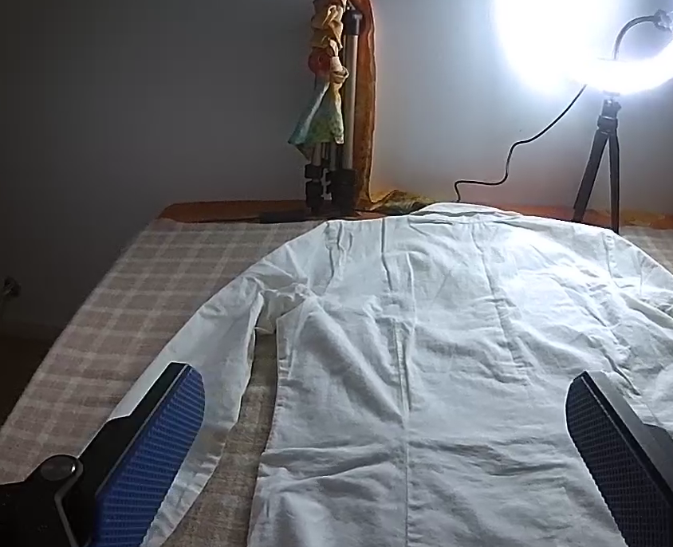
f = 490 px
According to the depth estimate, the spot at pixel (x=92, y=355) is 46 cm from the camera.
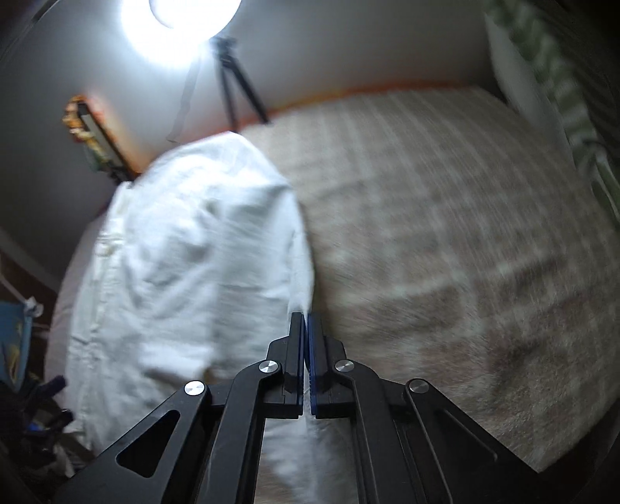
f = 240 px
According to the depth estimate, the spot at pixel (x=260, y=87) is 40 cm from the camera.
